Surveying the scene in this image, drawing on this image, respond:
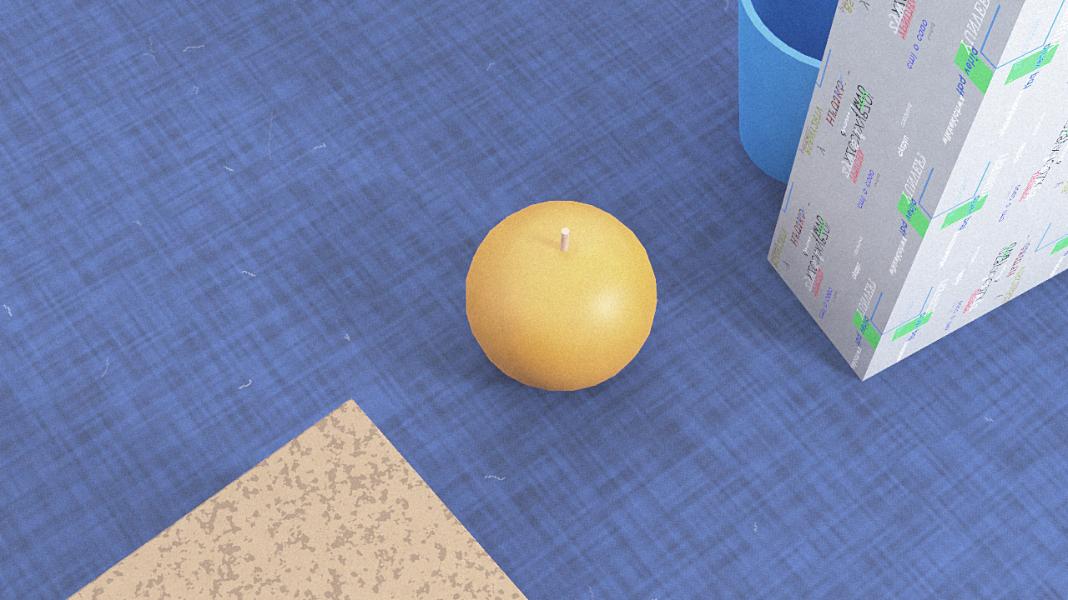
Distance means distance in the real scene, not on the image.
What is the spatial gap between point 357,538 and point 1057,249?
26.9 cm

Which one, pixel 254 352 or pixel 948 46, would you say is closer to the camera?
pixel 948 46

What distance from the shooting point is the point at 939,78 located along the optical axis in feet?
1.387

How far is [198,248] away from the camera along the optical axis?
56.6 centimetres

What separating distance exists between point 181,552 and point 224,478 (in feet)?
0.335

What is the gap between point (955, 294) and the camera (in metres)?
0.524

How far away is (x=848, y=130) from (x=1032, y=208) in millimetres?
68

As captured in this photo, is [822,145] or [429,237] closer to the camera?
[822,145]

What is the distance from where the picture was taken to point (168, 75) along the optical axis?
23.84 inches

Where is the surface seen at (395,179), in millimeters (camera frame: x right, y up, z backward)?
(-50, 44, -583)

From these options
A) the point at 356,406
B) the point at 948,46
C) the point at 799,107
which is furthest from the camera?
the point at 799,107

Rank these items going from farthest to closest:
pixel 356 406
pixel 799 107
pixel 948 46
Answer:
pixel 799 107
pixel 356 406
pixel 948 46

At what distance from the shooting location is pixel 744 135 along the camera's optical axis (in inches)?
23.06

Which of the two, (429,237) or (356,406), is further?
(429,237)

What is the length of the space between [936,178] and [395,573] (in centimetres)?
18.5

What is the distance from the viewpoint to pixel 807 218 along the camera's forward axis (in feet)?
1.728

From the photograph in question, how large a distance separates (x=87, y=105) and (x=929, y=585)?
0.347 m

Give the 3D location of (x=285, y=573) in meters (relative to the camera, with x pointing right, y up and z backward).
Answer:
(-0.065, -0.072, -0.418)

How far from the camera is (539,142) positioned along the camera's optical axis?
1.947ft

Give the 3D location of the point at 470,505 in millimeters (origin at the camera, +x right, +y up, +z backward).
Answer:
(-21, -67, -519)

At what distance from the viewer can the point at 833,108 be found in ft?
1.574

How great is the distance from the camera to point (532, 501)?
520mm

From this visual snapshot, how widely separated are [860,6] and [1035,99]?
5.4 centimetres
